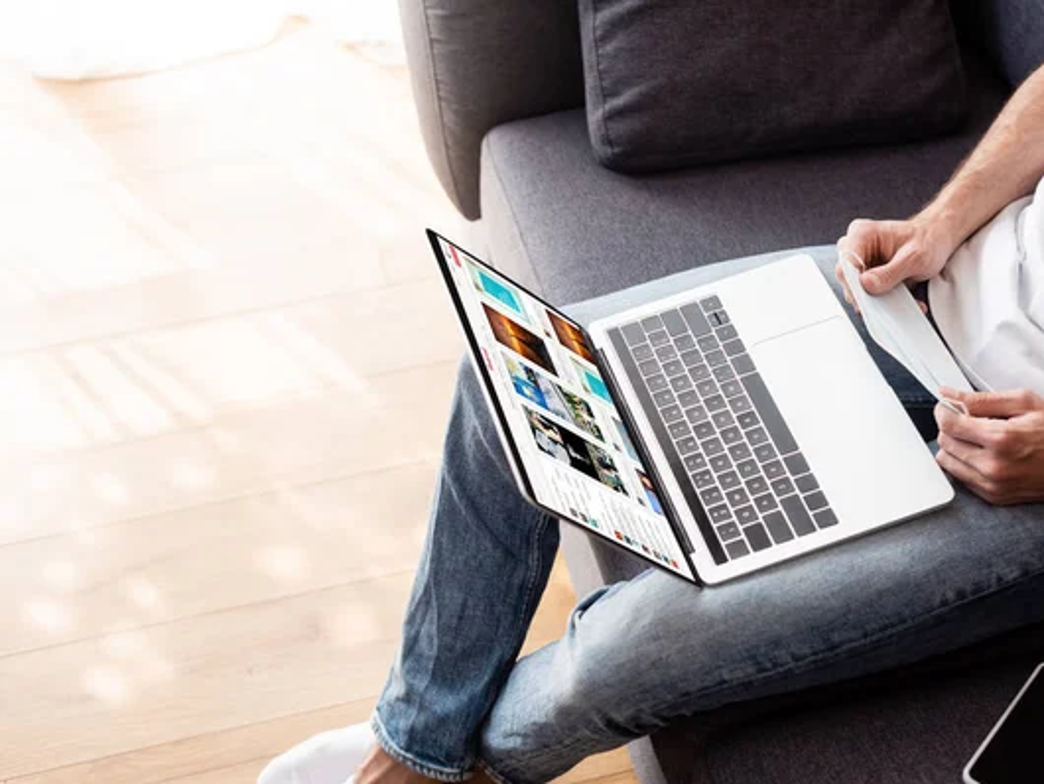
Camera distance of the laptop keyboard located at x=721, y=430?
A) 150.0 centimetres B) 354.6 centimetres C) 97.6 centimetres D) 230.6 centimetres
A)
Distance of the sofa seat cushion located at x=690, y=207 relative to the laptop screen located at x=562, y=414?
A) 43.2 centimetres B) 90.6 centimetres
A)
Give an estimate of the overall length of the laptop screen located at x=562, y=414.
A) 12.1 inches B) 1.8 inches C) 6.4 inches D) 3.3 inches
A)
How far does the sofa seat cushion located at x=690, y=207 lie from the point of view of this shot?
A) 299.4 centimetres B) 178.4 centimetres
B)
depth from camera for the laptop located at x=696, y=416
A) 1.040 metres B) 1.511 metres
B)
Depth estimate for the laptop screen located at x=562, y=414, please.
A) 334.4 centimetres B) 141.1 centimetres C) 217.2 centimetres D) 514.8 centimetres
B)
